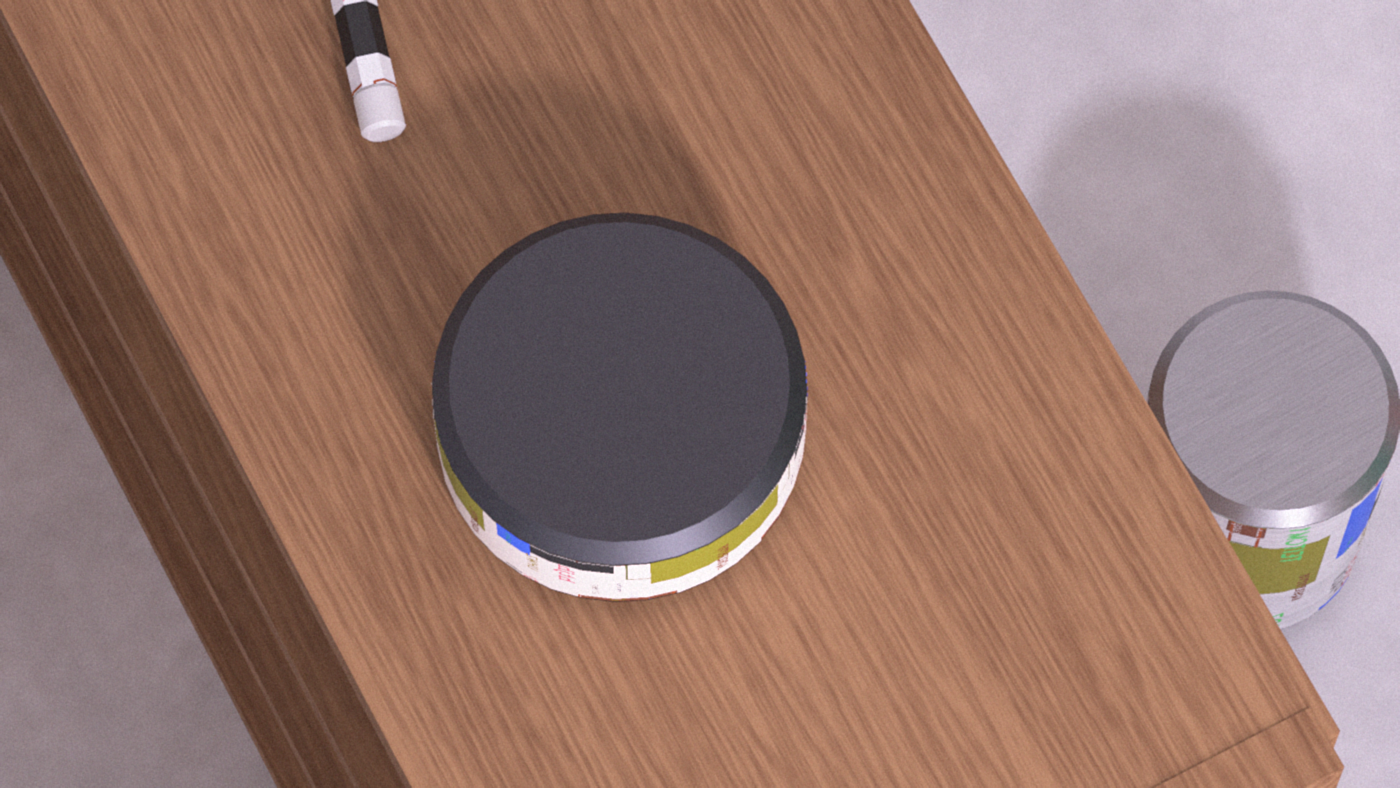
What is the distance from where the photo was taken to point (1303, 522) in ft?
5.303

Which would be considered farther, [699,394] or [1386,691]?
[1386,691]

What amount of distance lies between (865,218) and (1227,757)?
0.507ft

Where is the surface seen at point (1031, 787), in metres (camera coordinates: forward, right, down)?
(1.260, 0.075, 0.089)

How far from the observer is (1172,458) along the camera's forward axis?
1.287m

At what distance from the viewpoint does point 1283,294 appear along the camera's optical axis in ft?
5.380

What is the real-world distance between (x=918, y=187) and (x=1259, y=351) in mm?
342

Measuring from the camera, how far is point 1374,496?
163.9 centimetres

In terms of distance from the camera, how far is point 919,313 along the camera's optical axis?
1.299 metres

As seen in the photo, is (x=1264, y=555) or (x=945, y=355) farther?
(x=1264, y=555)

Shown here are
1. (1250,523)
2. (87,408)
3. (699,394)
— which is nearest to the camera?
(699,394)

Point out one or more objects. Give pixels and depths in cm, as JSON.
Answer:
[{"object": "can", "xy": [1282, 436], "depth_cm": 162.2}]

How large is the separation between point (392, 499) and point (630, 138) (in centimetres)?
10.5

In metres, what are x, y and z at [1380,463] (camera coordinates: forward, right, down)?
(1.621, 0.198, 0.020)

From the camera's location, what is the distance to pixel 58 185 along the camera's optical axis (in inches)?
57.37

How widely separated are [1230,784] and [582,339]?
178 mm

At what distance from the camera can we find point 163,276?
51.27 inches

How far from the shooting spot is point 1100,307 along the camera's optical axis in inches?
69.04
